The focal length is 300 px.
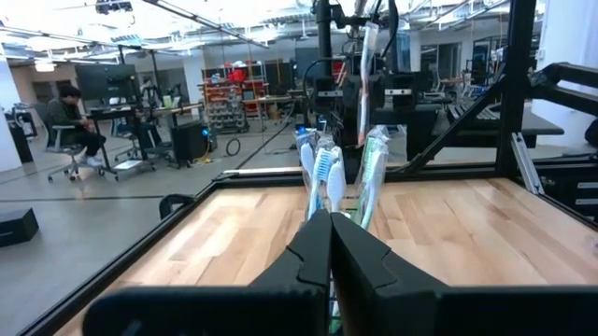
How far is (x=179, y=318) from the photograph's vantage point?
3.6cm

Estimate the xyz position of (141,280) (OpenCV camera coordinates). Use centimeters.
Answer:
(-21.7, 14.9, 40.8)

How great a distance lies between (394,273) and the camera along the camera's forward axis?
63mm

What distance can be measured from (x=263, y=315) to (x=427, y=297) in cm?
2.2

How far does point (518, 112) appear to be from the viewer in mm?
616

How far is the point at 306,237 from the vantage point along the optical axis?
8.2 centimetres

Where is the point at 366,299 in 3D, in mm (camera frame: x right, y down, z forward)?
(14, 28, 65)

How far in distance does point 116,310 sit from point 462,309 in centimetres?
4.1

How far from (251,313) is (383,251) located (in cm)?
4.6

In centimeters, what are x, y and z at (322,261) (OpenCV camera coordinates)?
(0.5, 2.1, 6.9)

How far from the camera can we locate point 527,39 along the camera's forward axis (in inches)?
22.63

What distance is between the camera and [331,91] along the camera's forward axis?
564 millimetres

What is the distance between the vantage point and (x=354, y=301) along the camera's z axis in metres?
0.074

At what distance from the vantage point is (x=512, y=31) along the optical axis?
22.67 inches

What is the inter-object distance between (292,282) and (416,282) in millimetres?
24

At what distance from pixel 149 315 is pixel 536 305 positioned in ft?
0.151

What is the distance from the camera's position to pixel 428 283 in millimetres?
60
